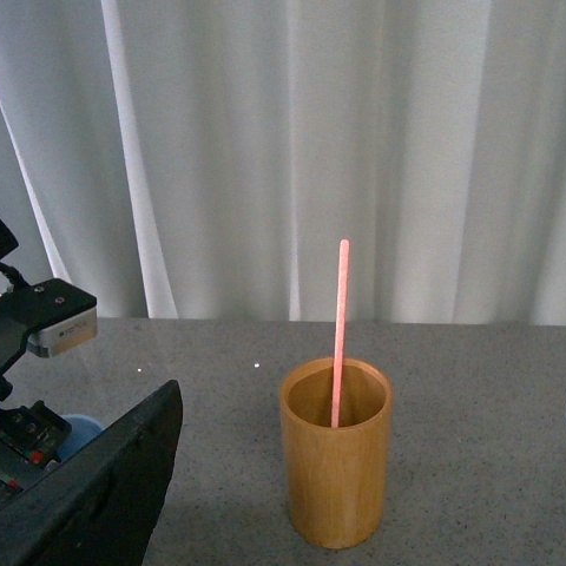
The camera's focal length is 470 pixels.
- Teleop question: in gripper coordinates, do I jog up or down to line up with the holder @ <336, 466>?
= down
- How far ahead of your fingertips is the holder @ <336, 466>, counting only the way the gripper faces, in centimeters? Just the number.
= 13.9
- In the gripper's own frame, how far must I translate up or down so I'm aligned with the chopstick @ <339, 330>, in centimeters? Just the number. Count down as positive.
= 14.0
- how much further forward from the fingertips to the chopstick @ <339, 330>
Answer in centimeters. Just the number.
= 22.3
